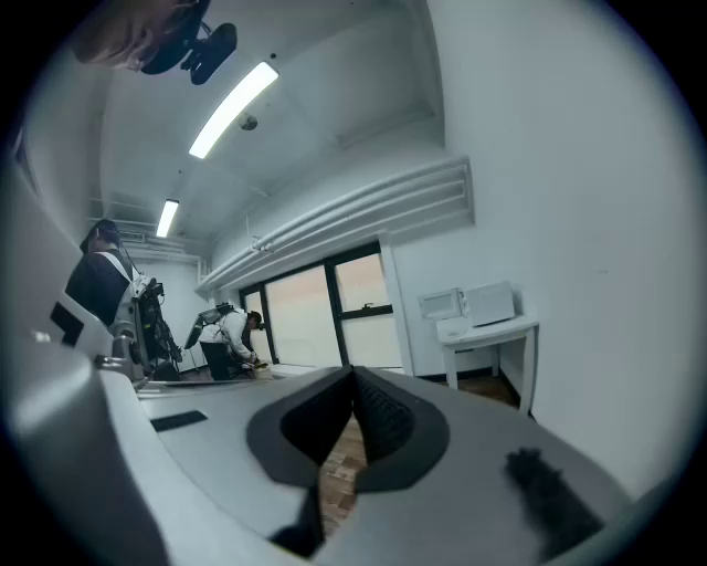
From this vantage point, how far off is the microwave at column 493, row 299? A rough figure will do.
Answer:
3 feet.
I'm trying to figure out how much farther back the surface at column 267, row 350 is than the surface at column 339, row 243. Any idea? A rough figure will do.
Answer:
3 feet.
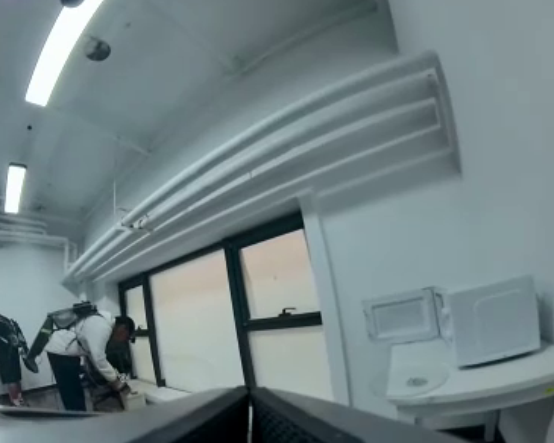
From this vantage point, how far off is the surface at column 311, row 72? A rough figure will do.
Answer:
6 feet.
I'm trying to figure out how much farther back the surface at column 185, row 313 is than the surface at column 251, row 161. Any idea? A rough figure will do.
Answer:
3 feet.
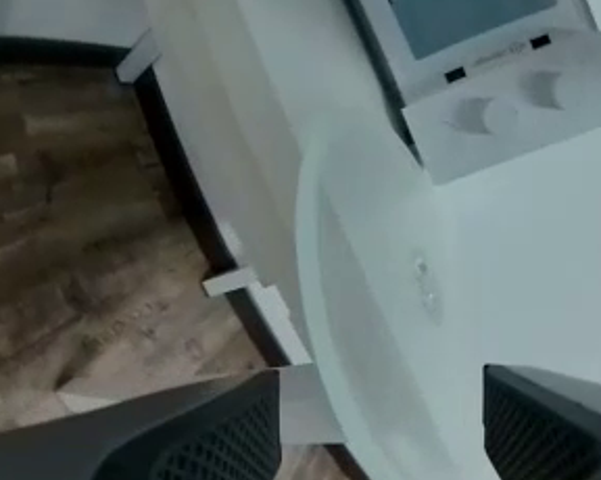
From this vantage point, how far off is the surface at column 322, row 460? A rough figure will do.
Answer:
4 feet.
